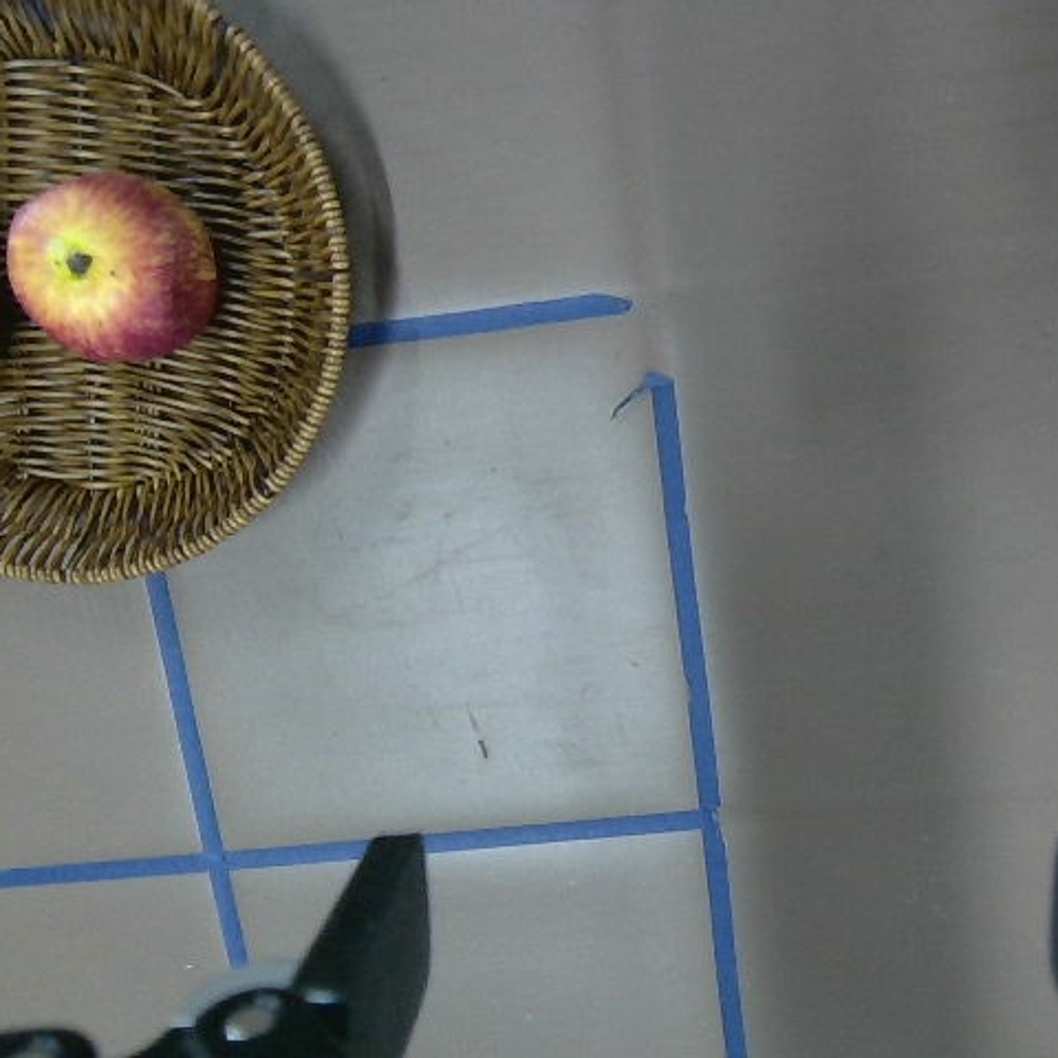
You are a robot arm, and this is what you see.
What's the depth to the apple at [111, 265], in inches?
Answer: The camera is 13.6 in from the apple at [111, 265].
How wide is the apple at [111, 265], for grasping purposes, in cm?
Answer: Around 6.7 cm across.
